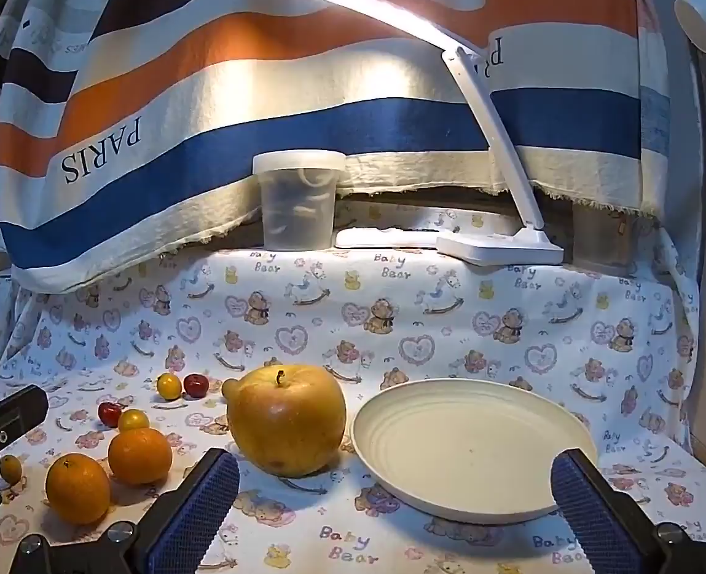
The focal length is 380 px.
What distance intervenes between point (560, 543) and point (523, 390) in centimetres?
17.7

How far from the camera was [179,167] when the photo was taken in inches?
14.12

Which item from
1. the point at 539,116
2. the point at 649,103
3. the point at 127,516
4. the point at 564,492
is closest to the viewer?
the point at 564,492

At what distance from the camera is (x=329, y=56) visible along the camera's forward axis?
40.0cm

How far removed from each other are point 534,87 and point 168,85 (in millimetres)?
387

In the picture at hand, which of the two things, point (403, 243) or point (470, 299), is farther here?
point (403, 243)

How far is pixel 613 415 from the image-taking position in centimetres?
30.4

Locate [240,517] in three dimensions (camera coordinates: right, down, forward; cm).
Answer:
(-7.6, 14.2, 20.0)

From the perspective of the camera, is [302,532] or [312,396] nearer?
[302,532]

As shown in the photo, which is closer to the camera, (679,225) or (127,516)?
(127,516)

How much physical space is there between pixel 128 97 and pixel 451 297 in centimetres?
44.8

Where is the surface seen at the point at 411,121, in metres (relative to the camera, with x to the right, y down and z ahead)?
(0.061, -0.191, 0.399)

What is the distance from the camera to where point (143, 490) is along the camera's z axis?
214 mm

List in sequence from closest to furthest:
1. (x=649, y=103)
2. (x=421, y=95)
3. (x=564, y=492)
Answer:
(x=564, y=492)
(x=649, y=103)
(x=421, y=95)

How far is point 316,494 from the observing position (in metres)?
0.227

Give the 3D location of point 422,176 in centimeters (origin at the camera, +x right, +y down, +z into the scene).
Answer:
(7.9, -13.2, 43.0)

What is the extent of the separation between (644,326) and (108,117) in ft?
2.189

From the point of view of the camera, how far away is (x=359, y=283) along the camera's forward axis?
1.224 ft

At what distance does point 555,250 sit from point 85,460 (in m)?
0.458

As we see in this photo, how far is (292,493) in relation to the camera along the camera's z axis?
22.8 centimetres

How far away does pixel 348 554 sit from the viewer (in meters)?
0.174

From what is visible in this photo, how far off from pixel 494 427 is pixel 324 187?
292 millimetres

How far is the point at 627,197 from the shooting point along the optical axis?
11.01 inches
